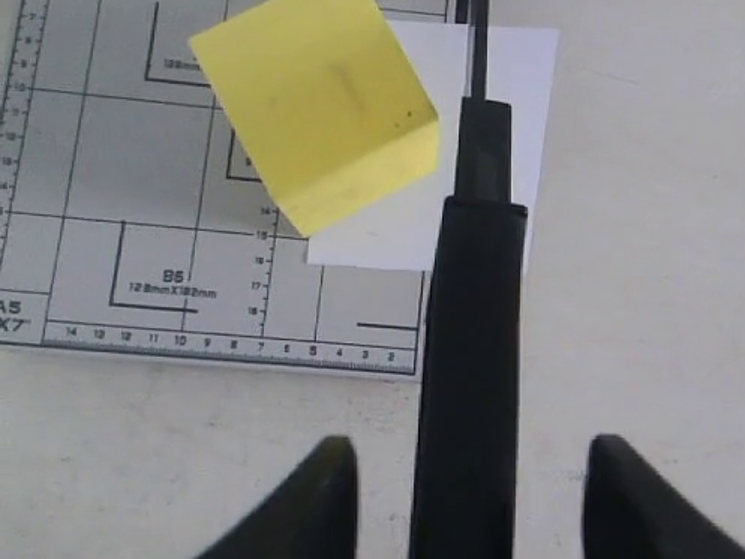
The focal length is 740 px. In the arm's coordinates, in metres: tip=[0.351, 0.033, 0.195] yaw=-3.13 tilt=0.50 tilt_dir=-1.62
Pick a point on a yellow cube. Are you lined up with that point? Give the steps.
Yellow cube: pixel (332, 113)
Spot straight below the gripper: (470, 477)
Offset right in the image ≈ -0.043 m
Offset up in the image ≈ 0.105 m
Image right, in the arm's axes = (cos(yaw), sin(yaw)) = (cos(-3.13), sin(-3.13)) = (-1.000, -0.012)
Image up, in the arm's axes = (-sin(yaw), cos(yaw)) = (0.012, -1.000)
Move = offset right · image right + offset up · image up = -0.043 · (-1.000, -0.012) + 0.105 · (0.012, -1.000) = (0.044, -0.104) m
Target = tip + move = (0.351, 0.033) + (0.044, -0.104) = (0.395, -0.071) m
Distance to move = √(0.044² + (-0.104)²) = 0.113 m
Lined up (within 0.02 m)? 0.113 ≥ 0.02, so no
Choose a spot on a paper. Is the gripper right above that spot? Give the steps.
Paper: pixel (391, 236)
Spot straight below the gripper: (470, 477)
Offset right in the image ≈ -0.026 m
Offset up in the image ≈ 0.077 m
Image right, in the arm's axes = (cos(yaw), sin(yaw)) = (cos(-3.13), sin(-3.13)) = (-1.000, -0.012)
Image up, in the arm's axes = (-sin(yaw), cos(yaw)) = (0.012, -1.000)
Move = offset right · image right + offset up · image up = -0.026 · (-1.000, -0.012) + 0.077 · (0.012, -1.000) = (0.027, -0.077) m
Target = tip + move = (0.351, 0.033) + (0.027, -0.077) = (0.378, -0.044) m
Distance to move = √(0.027² + (-0.077)²) = 0.082 m
Lined up (within 0.02 m)? 0.082 ≥ 0.02, so no
